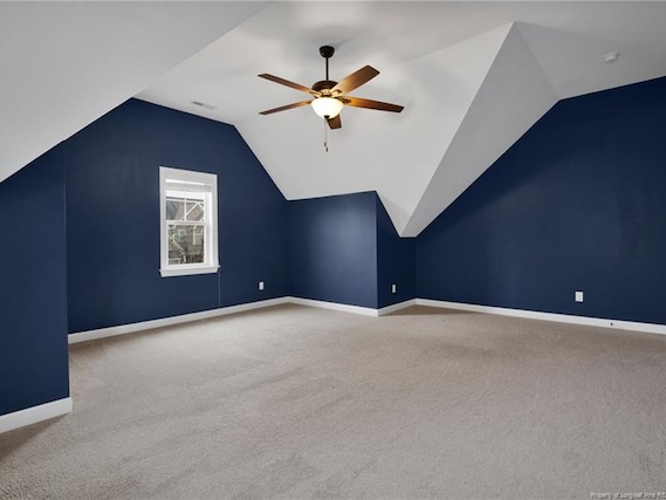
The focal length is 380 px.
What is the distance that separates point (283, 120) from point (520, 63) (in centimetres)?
296

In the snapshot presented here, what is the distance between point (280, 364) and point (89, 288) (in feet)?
8.53

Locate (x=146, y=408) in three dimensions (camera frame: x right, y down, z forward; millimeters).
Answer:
(-1298, 1104, 2690)

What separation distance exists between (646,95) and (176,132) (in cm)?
589

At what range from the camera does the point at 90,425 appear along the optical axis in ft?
8.04

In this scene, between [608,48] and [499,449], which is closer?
[499,449]

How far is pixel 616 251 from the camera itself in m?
4.57

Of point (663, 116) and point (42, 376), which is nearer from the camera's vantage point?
point (42, 376)

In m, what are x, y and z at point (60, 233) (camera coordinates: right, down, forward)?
(-1.82, -0.11, 2.59)

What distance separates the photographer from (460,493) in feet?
5.67

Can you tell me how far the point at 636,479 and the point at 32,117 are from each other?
10.8 feet

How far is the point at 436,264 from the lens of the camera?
245 inches

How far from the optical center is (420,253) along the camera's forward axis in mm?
6411

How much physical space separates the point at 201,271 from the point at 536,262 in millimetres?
4712

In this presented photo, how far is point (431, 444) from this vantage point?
213 centimetres

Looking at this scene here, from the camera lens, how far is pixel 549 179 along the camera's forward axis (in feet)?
16.6

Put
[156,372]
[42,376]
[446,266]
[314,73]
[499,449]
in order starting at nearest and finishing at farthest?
[499,449] < [42,376] < [156,372] < [314,73] < [446,266]

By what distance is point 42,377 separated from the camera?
8.36 feet

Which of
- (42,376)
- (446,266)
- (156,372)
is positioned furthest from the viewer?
(446,266)

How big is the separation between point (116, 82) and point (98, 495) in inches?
75.1

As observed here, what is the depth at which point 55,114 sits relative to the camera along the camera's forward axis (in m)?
1.82

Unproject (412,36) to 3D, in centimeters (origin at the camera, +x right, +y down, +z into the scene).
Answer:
(73, -194, 344)

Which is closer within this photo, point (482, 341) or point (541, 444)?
point (541, 444)
